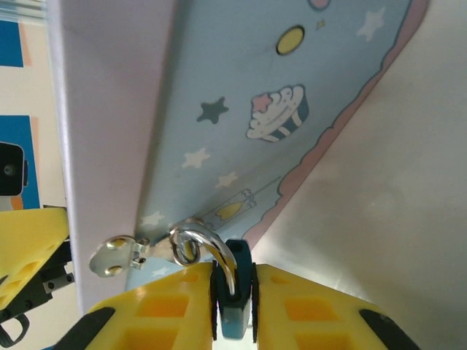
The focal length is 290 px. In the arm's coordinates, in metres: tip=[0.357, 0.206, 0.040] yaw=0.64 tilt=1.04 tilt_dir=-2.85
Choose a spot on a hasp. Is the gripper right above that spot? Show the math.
Hasp: at (117, 255)
Going straight down, the gripper lands at: (302, 256)
Error right in the picture ≈ -0.006 m
Error up in the picture ≈ 0.013 m
Picture right, in the arm's axes = (cos(yaw), sin(yaw)) = (cos(0.64), sin(0.64)) = (0.802, 0.597)
Picture up, in the arm's axes = (-sin(yaw), cos(yaw)) = (-0.597, 0.802)
Move = error right × picture right + error up × picture up = -0.006 × (0.802, 0.597) + 0.013 × (-0.597, 0.802) = (-0.013, 0.007) m
Target = tip + move = (0.357, 0.206) + (-0.013, 0.007) = (0.344, 0.213) m
Length of the move = √((-0.013)² + 0.007²) = 0.015 m
Lined up (within 0.02 m)? 0.015 < 0.02, so yes
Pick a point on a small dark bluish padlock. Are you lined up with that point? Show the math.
Small dark bluish padlock: at (235, 295)
Going straight down, the gripper lands at: (302, 256)
Error right in the picture ≈ 0.012 m (as if seen from straight overhead; perspective puts the point's pixel left of the landing spot)
Error up in the picture ≈ 0.002 m
Picture right, in the arm's axes = (cos(yaw), sin(yaw)) = (cos(0.64), sin(0.64)) = (0.802, 0.597)
Picture up, in the arm's axes = (-sin(yaw), cos(yaw)) = (-0.597, 0.802)
Move = error right × picture right + error up × picture up = 0.012 × (0.802, 0.597) + 0.002 × (-0.597, 0.802) = (0.008, 0.009) m
Target = tip + move = (0.357, 0.206) + (0.008, 0.009) = (0.365, 0.215) m
Length of the move = √(0.008² + 0.009²) = 0.012 m
Lined up (within 0.02 m)? 0.012 < 0.02, so yes
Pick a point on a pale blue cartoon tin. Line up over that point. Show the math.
Pale blue cartoon tin: at (241, 95)
Going straight down, the gripper lands at: (302, 256)
Error right in the picture ≈ 0.023 m (as if seen from straight overhead; perspective puts the point's pixel left of the landing spot)
Error up in the picture ≈ 0.055 m
Picture right, in the arm's axes = (cos(yaw), sin(yaw)) = (cos(0.64), sin(0.64)) = (0.802, 0.597)
Picture up, in the arm's axes = (-sin(yaw), cos(yaw)) = (-0.597, 0.802)
Move = error right × picture right + error up × picture up = 0.023 × (0.802, 0.597) + 0.055 × (-0.597, 0.802) = (-0.014, 0.058) m
Target = tip + move = (0.357, 0.206) + (-0.014, 0.058) = (0.343, 0.264) m
Length of the move = √((-0.014)² + 0.058²) = 0.060 m
Lined up to begin with (within 0.02 m)? 0.060 ≥ 0.02, so no
